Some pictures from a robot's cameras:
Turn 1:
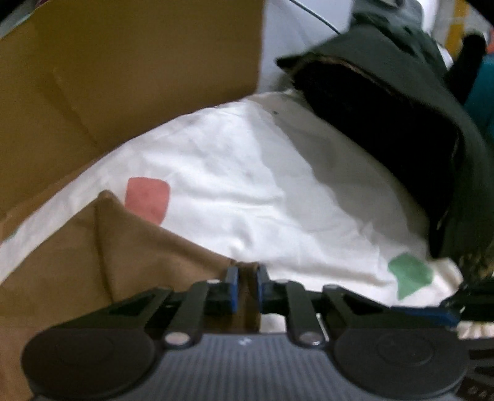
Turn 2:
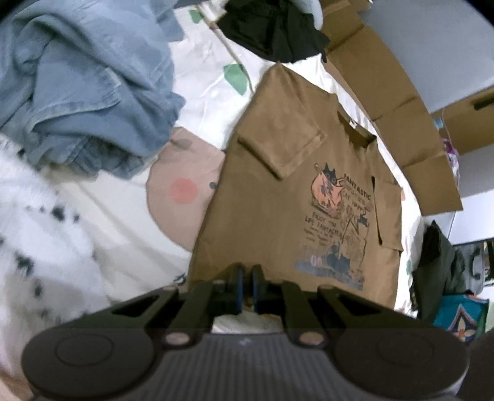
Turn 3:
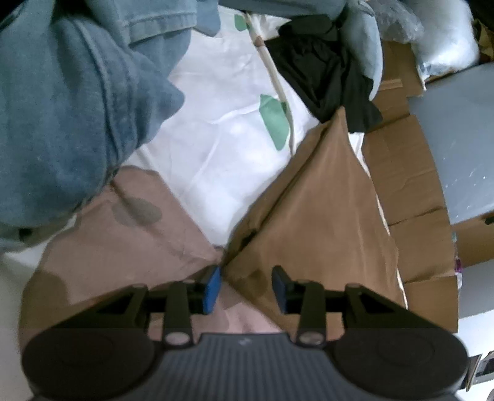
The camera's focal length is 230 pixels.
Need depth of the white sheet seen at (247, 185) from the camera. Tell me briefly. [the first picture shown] Looks like 0.185 m.
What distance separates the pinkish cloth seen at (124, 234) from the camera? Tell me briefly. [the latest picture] Approximately 0.109 m.
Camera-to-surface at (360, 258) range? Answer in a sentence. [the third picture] The camera is 0.300 m from the surface at (360, 258).
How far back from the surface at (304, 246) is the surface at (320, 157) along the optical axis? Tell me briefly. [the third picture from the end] Around 0.044 m deeper.
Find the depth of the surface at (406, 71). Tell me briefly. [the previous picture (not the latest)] Maybe 0.499 m.
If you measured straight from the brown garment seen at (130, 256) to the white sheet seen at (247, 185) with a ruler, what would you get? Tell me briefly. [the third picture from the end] roughly 0.107 m
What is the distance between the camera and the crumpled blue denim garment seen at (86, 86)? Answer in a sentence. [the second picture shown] I'd estimate 0.156 m.
